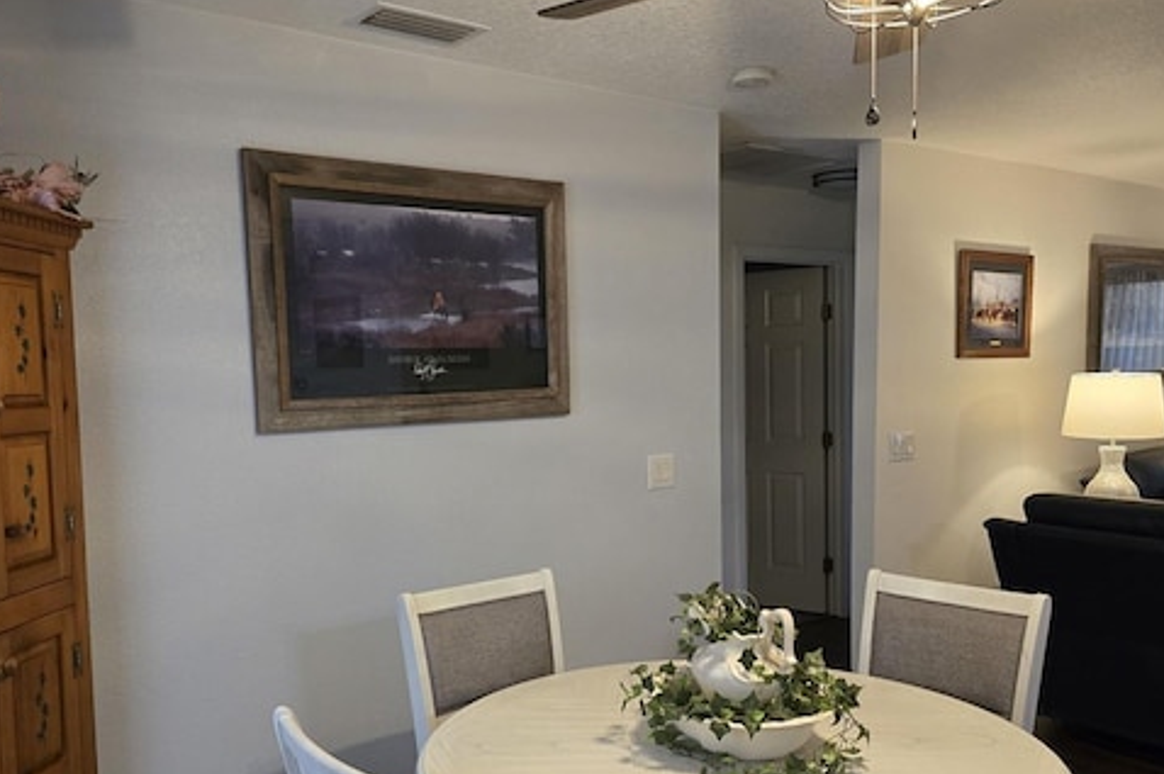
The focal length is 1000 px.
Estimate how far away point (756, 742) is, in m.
1.678
